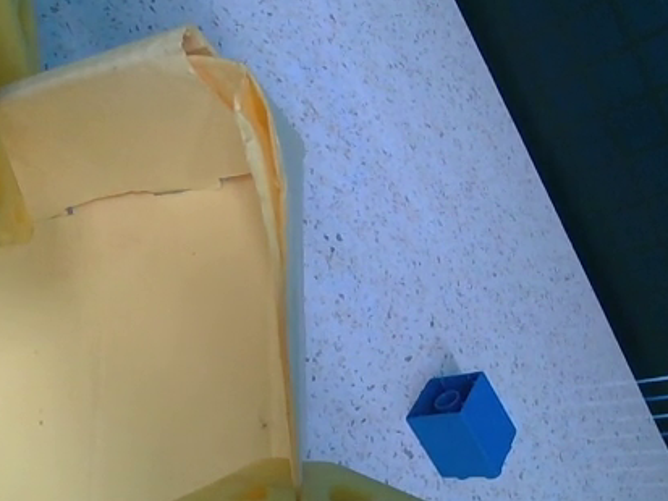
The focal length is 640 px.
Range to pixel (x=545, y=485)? Roughly 39.0 cm from the viewpoint.
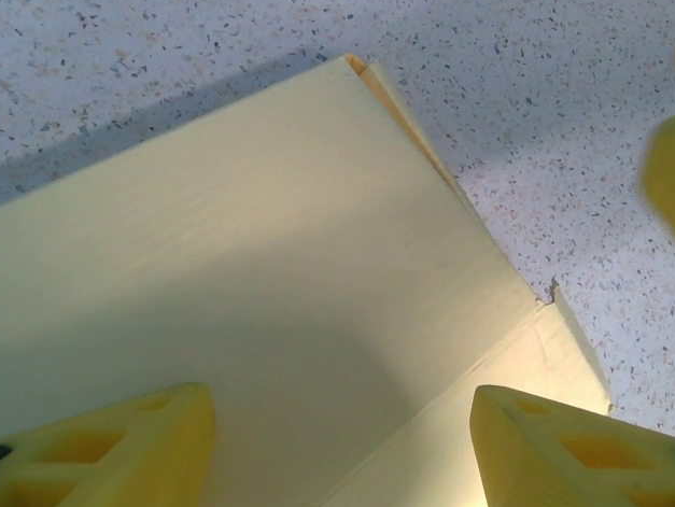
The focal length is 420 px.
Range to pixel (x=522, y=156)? Roughly 20.9 cm from the viewpoint.
